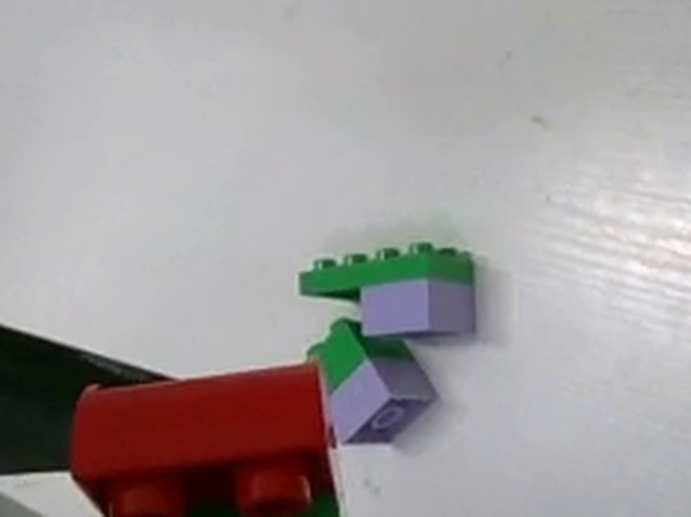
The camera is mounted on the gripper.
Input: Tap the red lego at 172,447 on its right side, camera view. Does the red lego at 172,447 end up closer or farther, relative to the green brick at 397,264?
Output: Farther
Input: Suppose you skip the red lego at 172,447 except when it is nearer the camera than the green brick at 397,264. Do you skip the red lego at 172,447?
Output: No
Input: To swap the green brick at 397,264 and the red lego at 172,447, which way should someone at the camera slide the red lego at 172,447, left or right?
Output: Right
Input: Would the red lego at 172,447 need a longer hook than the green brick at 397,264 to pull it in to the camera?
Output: No
